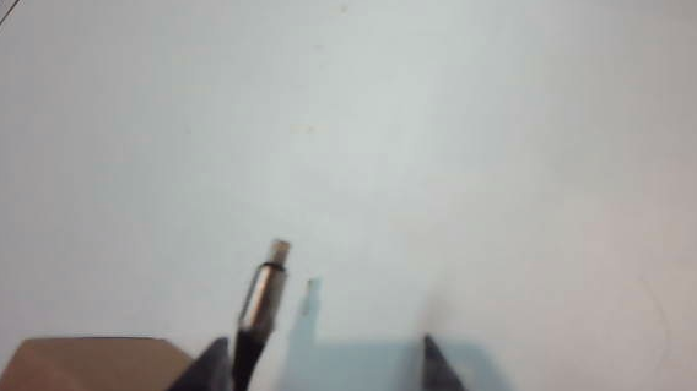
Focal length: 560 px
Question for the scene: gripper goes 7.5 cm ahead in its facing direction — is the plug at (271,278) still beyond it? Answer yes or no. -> no
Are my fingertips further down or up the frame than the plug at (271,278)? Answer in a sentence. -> In the frame, the fingertips appear further down.
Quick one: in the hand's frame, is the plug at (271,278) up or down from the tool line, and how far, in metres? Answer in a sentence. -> The up/down move of the end effector in its own frame that lines it up with the plug at (271,278) is 0.027 m down.
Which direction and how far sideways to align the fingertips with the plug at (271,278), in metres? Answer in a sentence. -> Measured left/right from the fingertips, the plug at (271,278) sits 0.020 m left.
